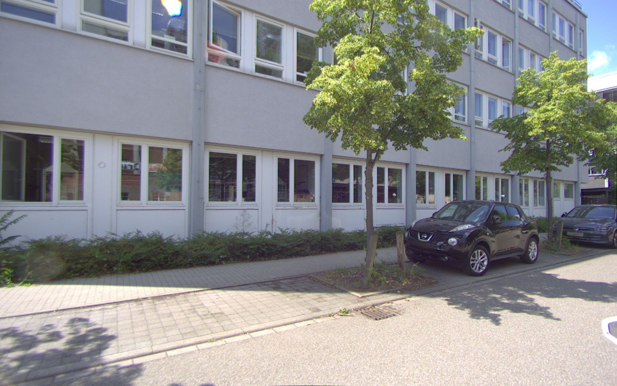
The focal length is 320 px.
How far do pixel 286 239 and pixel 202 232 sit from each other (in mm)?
2594

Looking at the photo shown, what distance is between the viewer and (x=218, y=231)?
9737mm

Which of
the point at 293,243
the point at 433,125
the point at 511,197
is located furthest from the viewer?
the point at 511,197

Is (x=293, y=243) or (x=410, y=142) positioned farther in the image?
(x=293, y=243)

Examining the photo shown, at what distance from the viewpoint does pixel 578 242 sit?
37.5 ft

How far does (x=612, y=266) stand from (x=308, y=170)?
9126 mm

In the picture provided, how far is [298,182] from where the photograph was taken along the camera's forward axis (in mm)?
12769

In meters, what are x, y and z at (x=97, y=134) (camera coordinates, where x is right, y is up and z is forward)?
(-5.50, 1.51, 8.15)

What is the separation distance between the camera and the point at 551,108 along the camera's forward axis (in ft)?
30.4

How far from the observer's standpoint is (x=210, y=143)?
965cm

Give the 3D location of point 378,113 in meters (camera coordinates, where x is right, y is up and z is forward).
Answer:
(1.05, 1.22, 4.90)

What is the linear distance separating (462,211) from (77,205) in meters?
10.1

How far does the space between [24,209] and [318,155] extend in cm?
845

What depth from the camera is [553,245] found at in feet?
33.1

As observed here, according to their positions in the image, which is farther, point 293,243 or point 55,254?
point 293,243

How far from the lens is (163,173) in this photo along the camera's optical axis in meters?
9.94

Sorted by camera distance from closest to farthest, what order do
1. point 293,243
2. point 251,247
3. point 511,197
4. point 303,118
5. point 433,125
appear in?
point 303,118 → point 433,125 → point 251,247 → point 293,243 → point 511,197

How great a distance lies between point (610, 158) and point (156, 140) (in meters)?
19.2

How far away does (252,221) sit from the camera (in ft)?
34.0

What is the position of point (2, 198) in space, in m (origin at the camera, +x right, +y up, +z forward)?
(-7.17, -0.08, 7.36)

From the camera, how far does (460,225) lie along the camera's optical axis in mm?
7017

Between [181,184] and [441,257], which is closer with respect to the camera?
[441,257]

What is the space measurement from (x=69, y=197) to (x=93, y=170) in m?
1.80
